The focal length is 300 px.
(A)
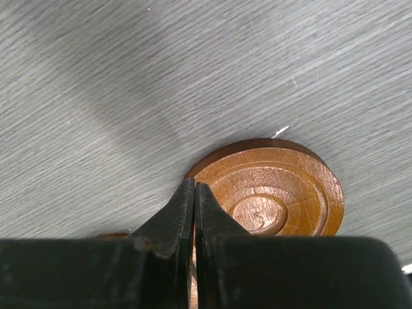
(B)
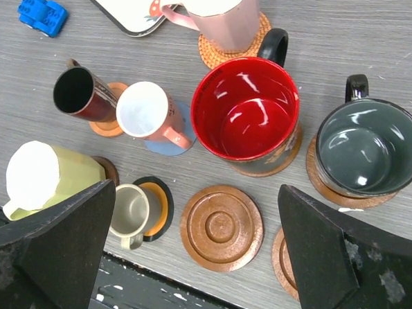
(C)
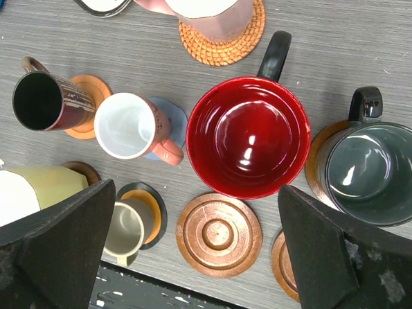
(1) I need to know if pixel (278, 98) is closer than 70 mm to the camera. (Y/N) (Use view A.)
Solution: N.
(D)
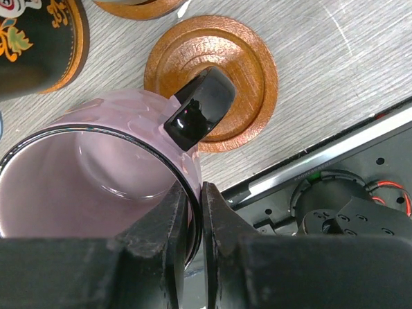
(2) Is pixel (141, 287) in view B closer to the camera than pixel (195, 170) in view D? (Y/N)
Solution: N.
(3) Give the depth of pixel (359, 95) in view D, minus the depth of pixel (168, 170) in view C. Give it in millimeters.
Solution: -161 mm.
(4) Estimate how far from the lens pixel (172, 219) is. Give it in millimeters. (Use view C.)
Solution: 399 mm.
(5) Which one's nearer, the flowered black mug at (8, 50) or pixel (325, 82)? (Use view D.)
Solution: The flowered black mug at (8, 50).
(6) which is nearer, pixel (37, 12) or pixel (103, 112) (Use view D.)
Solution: Pixel (103, 112).
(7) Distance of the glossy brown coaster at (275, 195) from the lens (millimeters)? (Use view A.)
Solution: 185 mm.
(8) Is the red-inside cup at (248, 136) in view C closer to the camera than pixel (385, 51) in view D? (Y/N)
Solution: N.
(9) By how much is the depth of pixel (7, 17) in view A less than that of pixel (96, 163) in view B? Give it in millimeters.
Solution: 294 mm.
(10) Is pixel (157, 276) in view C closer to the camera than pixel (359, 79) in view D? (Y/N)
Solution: N.
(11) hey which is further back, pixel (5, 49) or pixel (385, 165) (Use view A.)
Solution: Pixel (385, 165).
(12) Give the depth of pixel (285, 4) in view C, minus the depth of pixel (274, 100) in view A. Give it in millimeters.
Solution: 191 mm.
